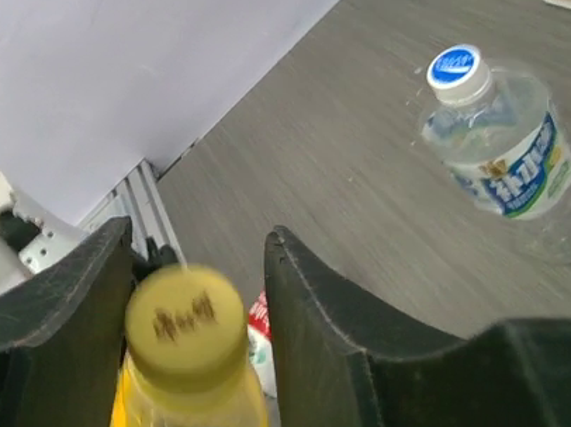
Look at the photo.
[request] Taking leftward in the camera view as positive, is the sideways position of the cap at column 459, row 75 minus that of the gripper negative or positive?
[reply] negative
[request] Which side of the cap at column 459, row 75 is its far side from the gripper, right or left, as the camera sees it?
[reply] right
